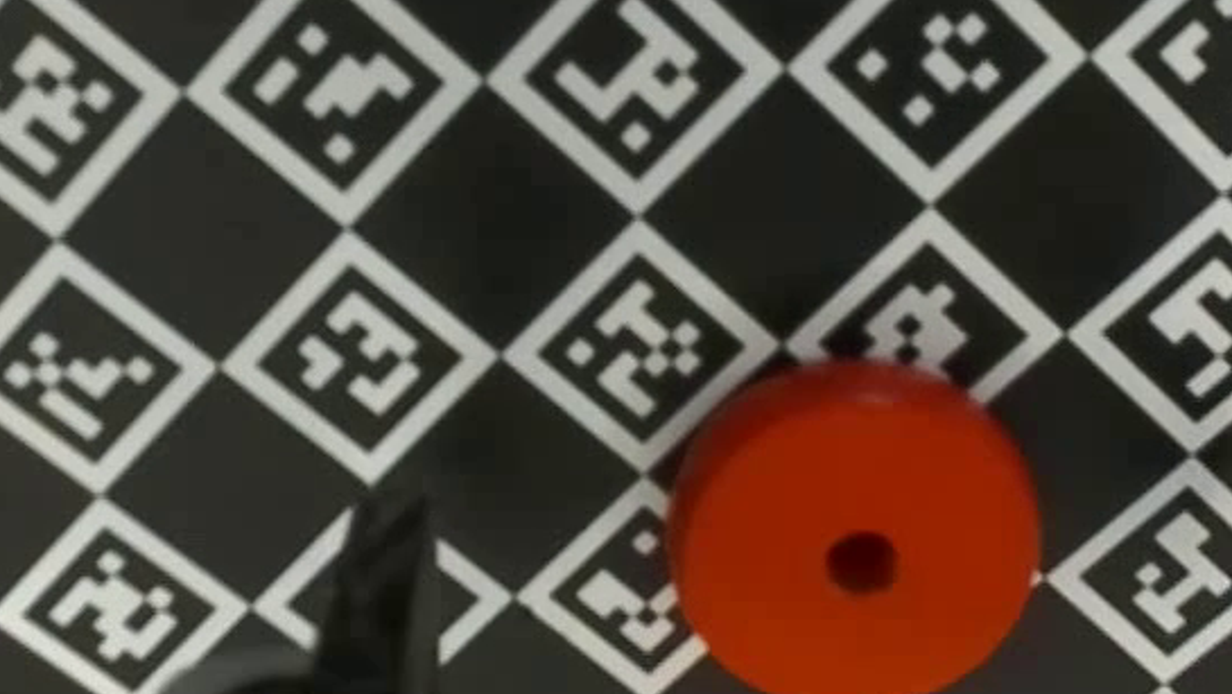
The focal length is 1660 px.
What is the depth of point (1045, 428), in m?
0.169
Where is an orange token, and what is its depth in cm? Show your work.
Position in the image: (853, 512)
Endpoints: (676, 579), (1032, 490)
Size in the image = √((1032 - 676)² + (579 - 490)²) = 367 px
Physical size ≈ 3.6 cm
Depth = focal length · physical size / size in the image = 1660 · 3.6 / 367 = 16.3 cm
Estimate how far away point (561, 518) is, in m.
0.173
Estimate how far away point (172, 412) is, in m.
0.167
